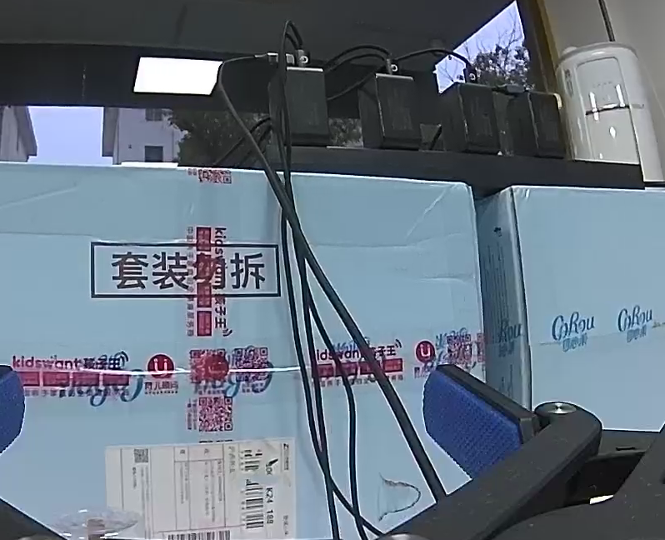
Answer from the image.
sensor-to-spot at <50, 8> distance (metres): 2.94
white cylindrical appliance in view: 1
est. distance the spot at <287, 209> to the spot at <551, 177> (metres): 0.30
